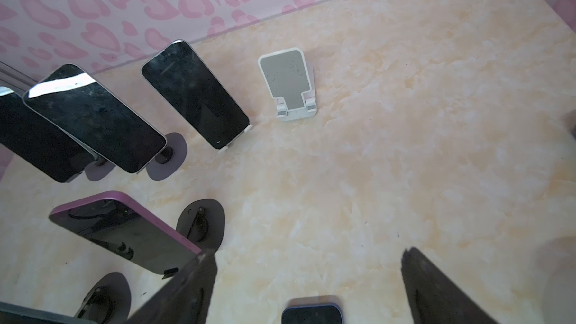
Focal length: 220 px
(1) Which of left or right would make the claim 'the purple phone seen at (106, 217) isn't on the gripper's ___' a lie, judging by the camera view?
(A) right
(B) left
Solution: (B)
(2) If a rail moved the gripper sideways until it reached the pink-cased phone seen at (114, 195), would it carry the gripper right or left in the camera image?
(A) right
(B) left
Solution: (B)
